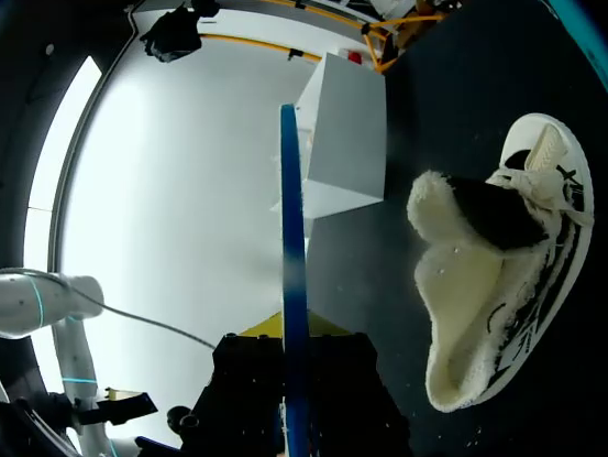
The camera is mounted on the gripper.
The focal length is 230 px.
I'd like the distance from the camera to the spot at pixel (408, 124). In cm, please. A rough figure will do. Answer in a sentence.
In this image, the depth of the spot at pixel (408, 124) is roughly 33 centimetres.
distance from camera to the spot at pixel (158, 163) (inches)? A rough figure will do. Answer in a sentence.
The camera sees the spot at pixel (158, 163) at a depth of 55 inches.
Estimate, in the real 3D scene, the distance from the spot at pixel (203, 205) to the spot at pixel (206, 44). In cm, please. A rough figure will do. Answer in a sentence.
As the crow flies, the spot at pixel (203, 205) to the spot at pixel (206, 44) is 147 centimetres.
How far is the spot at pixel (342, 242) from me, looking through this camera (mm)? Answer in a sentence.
The spot at pixel (342, 242) appears at a camera distance of 505 millimetres.
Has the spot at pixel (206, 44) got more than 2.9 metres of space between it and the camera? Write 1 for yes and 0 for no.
0
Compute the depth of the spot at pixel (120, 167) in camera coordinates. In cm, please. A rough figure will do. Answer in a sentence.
Relative to the camera, the spot at pixel (120, 167) sits at a depth of 130 centimetres.
